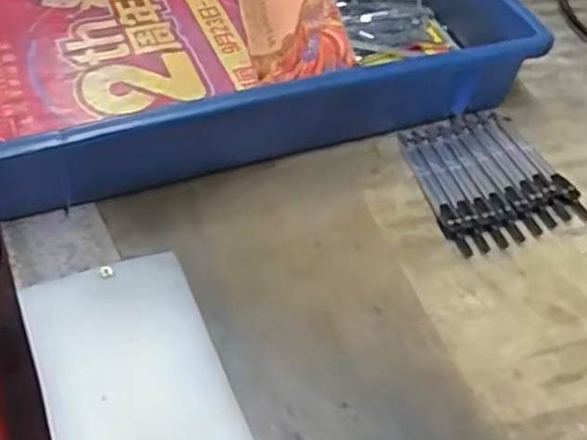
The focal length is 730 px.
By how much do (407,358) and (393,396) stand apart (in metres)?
0.027

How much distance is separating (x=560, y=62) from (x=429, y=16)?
11.8cm

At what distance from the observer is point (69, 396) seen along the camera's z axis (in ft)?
1.236

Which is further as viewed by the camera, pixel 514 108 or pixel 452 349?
pixel 514 108

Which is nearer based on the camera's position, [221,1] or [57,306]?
[57,306]

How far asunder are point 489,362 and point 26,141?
29.5 centimetres

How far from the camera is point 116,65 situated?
0.545m

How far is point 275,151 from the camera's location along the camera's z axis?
0.501m

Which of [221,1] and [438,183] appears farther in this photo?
[221,1]

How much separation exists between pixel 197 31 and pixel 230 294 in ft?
0.815

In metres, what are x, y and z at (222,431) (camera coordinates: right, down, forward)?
(-0.036, 0.106, 0.377)

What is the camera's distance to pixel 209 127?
1.466ft

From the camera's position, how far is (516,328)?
453 mm

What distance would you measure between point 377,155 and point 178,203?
148 millimetres

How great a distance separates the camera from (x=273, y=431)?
0.393 meters

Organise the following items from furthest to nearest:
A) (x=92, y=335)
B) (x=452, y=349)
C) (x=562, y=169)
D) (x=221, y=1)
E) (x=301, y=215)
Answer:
1. (x=221, y=1)
2. (x=562, y=169)
3. (x=301, y=215)
4. (x=452, y=349)
5. (x=92, y=335)

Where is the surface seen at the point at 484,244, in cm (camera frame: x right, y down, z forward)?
(12.7, 1.6, 48.7)

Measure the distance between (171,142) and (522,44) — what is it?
0.850 feet

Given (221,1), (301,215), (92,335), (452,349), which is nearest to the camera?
(92,335)

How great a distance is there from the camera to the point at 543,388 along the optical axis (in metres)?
0.430

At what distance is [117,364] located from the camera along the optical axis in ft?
1.280

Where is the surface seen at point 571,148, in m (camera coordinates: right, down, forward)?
(0.213, -0.055, 0.557)

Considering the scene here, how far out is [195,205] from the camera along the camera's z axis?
1.581 feet
